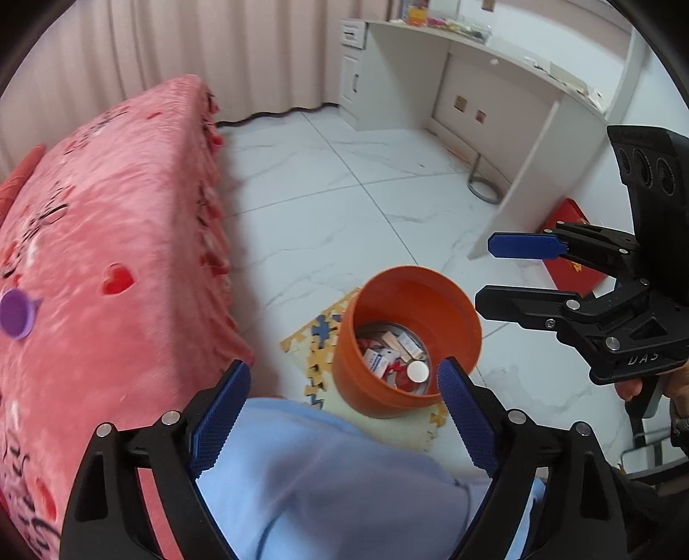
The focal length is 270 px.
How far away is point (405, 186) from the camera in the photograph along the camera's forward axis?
3.633 feet

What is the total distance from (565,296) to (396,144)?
1.511 metres

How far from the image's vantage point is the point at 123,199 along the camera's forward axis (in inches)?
10.86

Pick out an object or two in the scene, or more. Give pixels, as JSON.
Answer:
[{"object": "bed", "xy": [108, 224]}]

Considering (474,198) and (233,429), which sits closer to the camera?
(233,429)

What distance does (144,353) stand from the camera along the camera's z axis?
0.660ft

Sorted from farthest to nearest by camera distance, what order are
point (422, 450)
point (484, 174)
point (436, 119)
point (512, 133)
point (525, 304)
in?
point (436, 119) > point (484, 174) > point (512, 133) > point (422, 450) > point (525, 304)

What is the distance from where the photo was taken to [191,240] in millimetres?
398

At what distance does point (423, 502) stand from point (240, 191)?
1.184 metres

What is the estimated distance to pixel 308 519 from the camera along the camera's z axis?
12.4 centimetres

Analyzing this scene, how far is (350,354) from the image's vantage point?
1.210 ft

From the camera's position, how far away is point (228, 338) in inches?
17.52

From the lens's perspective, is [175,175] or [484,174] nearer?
[175,175]

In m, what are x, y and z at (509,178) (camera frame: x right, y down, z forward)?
(0.900, -0.635, 1.112)

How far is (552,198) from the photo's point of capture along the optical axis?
2.454ft

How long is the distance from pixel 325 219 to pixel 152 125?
0.692 m

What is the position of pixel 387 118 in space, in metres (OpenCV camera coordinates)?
(0.280, -1.092, 1.340)

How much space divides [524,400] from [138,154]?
1190 millimetres
